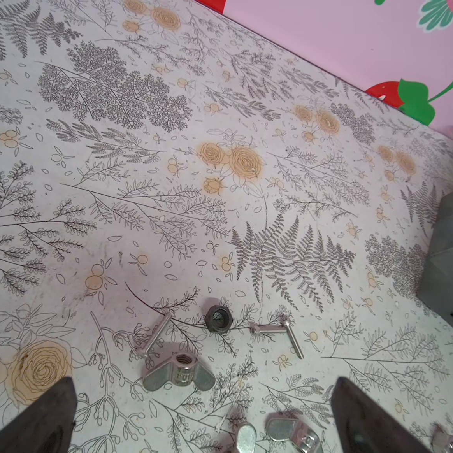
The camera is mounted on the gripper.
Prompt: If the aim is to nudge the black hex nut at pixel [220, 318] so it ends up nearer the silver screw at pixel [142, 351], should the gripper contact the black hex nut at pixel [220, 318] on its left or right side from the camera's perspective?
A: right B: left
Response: A: right

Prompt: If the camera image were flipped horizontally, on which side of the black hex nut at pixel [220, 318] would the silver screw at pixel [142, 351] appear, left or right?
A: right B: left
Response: A: right

